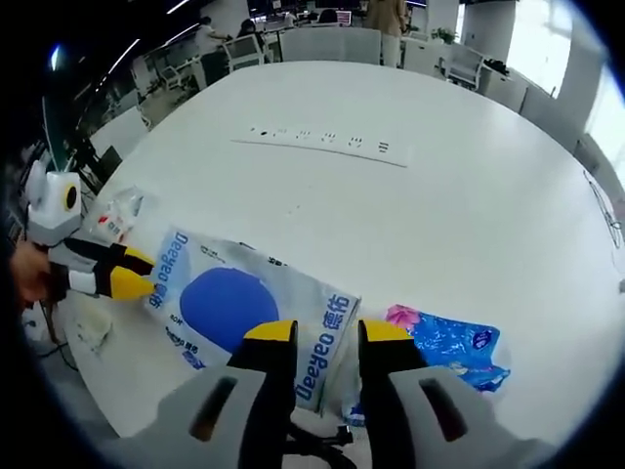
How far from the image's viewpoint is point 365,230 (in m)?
0.21

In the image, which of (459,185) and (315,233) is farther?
(459,185)

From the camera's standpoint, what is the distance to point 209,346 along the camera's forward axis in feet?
0.47

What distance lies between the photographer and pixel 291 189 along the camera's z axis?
240 mm

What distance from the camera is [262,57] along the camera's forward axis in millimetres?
1844

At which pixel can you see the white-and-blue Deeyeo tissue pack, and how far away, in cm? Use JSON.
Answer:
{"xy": [250, 302], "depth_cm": 16.0}

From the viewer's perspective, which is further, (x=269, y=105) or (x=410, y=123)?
(x=269, y=105)

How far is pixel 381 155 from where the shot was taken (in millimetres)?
266

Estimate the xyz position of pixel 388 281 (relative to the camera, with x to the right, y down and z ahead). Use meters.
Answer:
(0.059, 0.049, 0.176)

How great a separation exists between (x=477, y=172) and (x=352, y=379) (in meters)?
0.32

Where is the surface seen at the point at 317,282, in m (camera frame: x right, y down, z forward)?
(-0.005, 0.046, 0.168)

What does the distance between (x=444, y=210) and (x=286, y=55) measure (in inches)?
159.04

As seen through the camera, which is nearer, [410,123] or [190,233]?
[190,233]

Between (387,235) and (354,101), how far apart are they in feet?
1.05

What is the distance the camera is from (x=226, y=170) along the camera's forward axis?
271mm

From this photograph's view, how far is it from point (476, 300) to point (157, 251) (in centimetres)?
37.5

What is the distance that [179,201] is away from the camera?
24.6 centimetres

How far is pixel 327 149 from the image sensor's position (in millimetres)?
277
